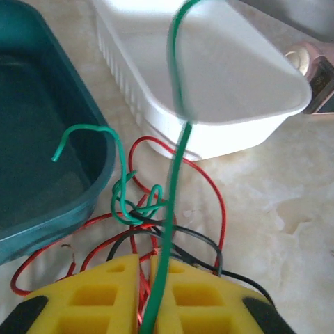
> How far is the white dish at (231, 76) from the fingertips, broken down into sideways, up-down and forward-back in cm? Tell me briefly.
10.8 cm to the right, 2.6 cm up and 28.8 cm forward in the hand's frame.
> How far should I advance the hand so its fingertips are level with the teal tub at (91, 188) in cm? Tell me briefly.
That'd be 6.7 cm.
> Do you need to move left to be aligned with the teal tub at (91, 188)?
yes
